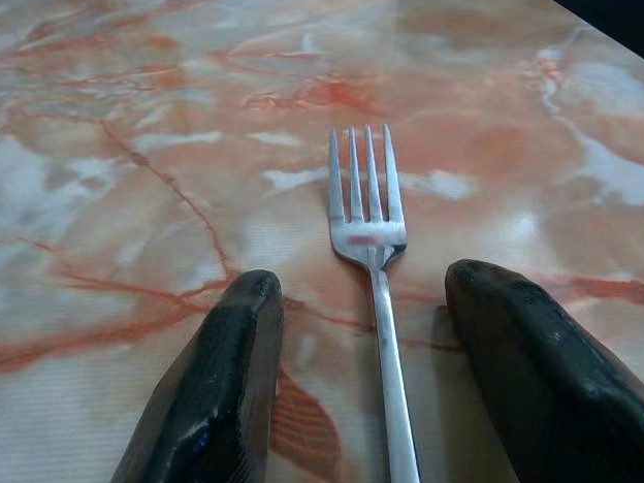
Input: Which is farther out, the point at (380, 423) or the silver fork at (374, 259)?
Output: The silver fork at (374, 259)
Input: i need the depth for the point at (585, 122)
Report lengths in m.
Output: 0.173 m
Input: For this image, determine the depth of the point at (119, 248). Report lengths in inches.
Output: 5.3 in
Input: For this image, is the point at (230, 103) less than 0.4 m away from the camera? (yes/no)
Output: Yes
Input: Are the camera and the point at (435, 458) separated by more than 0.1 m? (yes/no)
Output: No
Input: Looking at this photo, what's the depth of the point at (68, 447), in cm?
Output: 9.2 cm
